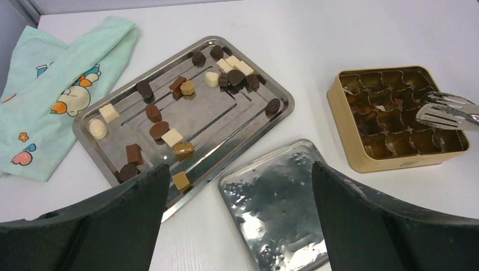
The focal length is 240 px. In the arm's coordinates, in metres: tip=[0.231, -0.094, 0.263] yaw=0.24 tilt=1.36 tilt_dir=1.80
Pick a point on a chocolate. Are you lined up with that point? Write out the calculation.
Chocolate: pixel (235, 74)
Where the gripper would land if lowered straight down: (237, 223)
Gap right in the picture: about -0.005 m
Gap up in the picture: about 0.275 m
Picture right, in the arm's axes = (cos(yaw), sin(yaw)) = (cos(0.24), sin(0.24)) = (0.971, 0.238)
Picture up, in the arm's axes = (-sin(yaw), cos(yaw)) = (-0.238, 0.971)
Move = gap right * picture right + gap up * picture up = -0.005 * (0.971, 0.238) + 0.275 * (-0.238, 0.971) = (-0.070, 0.266) m
New position = tip + move = (0.231, -0.094) + (-0.070, 0.266) = (0.161, 0.172) m
Distance to move = sqrt((-0.070)^2 + 0.266^2) = 0.275 m
Lined up (within 0.02 m)? 0.275 >= 0.02, so no
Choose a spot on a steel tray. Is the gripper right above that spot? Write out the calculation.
Steel tray: pixel (220, 121)
Where the gripper would land if lowered straight down: (237, 223)
Gap right in the picture: about -0.032 m
Gap up in the picture: about 0.182 m
Picture right, in the arm's axes = (cos(yaw), sin(yaw)) = (cos(0.24), sin(0.24)) = (0.971, 0.238)
Picture up, in the arm's axes = (-sin(yaw), cos(yaw)) = (-0.238, 0.971)
Move = gap right * picture right + gap up * picture up = -0.032 * (0.971, 0.238) + 0.182 * (-0.238, 0.971) = (-0.074, 0.169) m
New position = tip + move = (0.231, -0.094) + (-0.074, 0.169) = (0.157, 0.075) m
Distance to move = sqrt((-0.074)^2 + 0.169^2) = 0.184 m
Lined up (within 0.02 m)? 0.184 >= 0.02, so no
